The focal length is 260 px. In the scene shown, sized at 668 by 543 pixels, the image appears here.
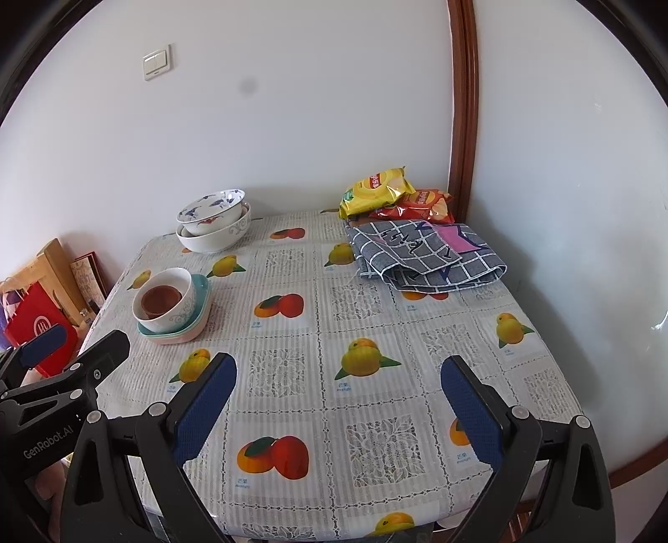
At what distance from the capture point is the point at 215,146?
552mm

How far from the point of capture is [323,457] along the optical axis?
0.235 metres

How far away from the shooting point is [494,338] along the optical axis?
33.7cm

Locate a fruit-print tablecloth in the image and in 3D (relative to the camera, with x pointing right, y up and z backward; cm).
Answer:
(292,355), at (-6.5, -9.8, -34.5)

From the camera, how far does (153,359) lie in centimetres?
33.2

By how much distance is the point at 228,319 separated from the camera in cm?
39.6

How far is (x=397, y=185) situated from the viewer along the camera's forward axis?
53.1cm

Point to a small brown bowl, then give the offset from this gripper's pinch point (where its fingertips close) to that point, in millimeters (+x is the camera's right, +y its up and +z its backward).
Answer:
(160, 299), offset (-298, 12, -224)

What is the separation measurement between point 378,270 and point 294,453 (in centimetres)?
27.9

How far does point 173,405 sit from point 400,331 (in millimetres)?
333

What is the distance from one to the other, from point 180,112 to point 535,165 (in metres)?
0.869

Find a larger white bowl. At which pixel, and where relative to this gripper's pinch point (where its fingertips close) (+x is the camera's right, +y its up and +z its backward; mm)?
[217, 238], offset (-264, 137, -375)

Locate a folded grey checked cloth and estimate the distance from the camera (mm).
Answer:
[421,259], 449 mm

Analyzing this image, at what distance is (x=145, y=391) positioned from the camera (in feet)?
0.928

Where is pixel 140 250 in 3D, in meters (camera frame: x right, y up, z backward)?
(-0.608, 0.105, -0.607)

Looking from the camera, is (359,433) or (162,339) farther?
(162,339)

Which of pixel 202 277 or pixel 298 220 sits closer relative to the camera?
pixel 202 277

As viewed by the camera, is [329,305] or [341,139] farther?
[341,139]

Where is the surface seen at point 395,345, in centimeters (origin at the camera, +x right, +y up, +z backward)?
(7.9, -8.5, -34.9)

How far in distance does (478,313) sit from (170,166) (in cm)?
81.9

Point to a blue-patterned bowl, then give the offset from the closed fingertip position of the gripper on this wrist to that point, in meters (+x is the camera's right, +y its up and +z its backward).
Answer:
(210, 209), offset (-0.345, 0.238, -0.476)

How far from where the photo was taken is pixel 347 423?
0.266 metres
